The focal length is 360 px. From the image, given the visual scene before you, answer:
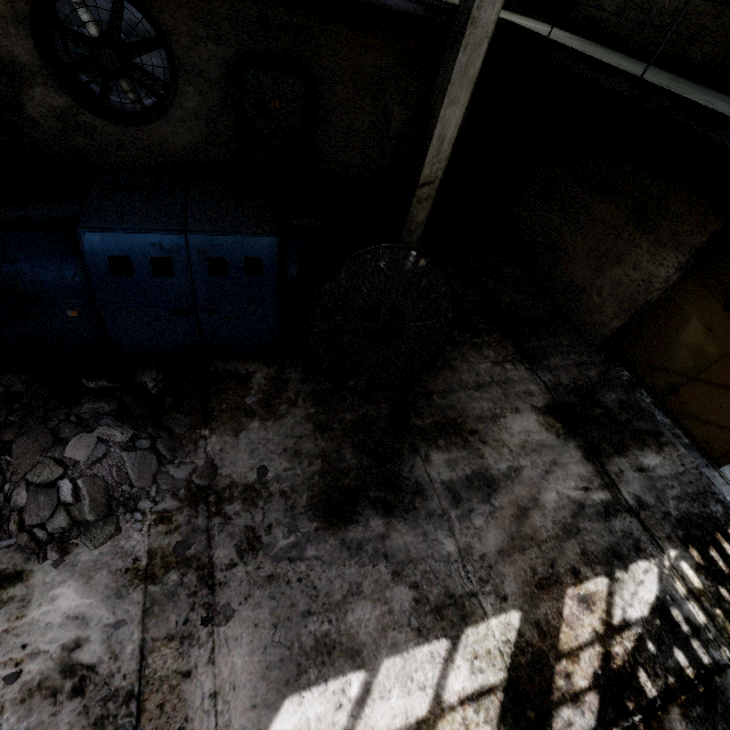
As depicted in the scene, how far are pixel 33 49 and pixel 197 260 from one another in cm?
604

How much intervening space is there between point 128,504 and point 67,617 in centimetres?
102

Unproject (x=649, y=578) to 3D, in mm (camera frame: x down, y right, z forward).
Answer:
(2705, 3600, 4617)

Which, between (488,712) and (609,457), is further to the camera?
(609,457)

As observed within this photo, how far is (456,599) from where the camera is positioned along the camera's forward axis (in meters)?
4.02

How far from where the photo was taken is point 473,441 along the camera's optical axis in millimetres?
5406

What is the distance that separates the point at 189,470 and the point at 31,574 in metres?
1.55

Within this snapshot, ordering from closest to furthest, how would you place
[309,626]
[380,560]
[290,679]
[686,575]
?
[290,679], [309,626], [380,560], [686,575]

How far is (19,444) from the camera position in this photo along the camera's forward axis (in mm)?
3760

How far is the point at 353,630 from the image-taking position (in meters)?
3.64

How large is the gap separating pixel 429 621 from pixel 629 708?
2.16 meters

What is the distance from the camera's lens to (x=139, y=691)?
307 centimetres

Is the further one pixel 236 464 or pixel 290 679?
pixel 236 464

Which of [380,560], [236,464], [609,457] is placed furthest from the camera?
[609,457]

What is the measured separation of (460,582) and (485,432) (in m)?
2.15

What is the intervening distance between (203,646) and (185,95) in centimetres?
930

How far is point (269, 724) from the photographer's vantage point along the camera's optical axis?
3.10 meters

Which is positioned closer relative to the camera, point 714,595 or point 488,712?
point 488,712

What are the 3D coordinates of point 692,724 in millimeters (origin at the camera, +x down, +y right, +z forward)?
(3672, 3346, 3725)

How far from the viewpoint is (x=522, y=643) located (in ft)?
12.7

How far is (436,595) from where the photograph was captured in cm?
399

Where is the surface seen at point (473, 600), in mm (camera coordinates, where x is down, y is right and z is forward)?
(2609, 1207, 4043)

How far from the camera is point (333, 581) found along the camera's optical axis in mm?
3883
